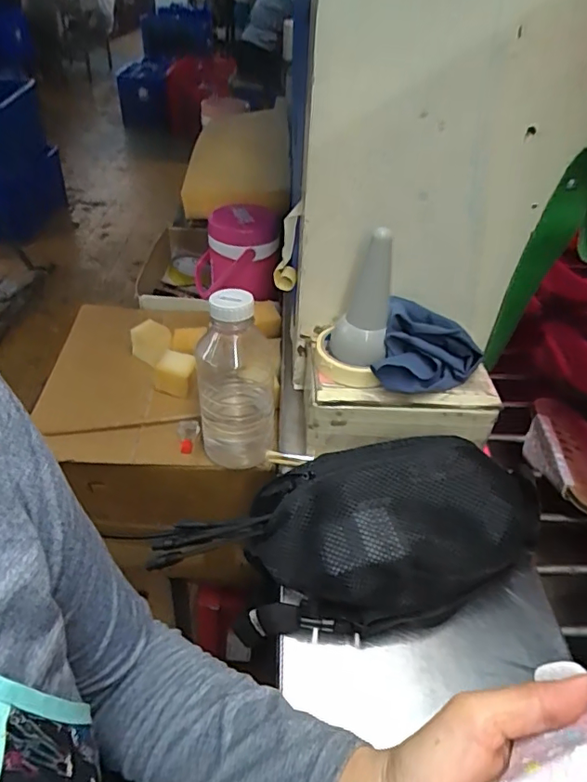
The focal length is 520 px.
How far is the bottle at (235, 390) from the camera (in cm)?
62.5
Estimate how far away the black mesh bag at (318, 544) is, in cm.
44.9
